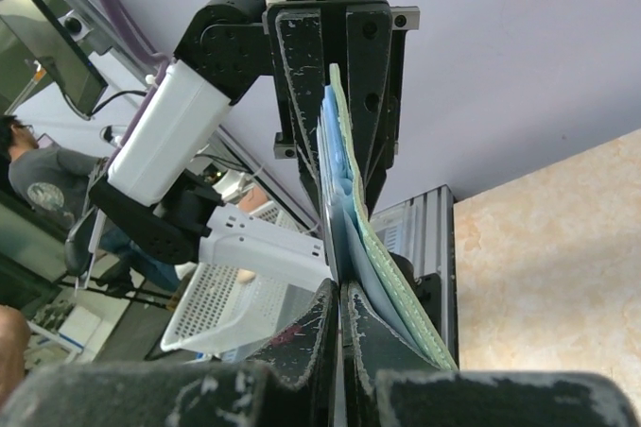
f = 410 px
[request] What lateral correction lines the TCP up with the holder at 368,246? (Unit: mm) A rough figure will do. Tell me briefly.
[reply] 9 mm to the right.
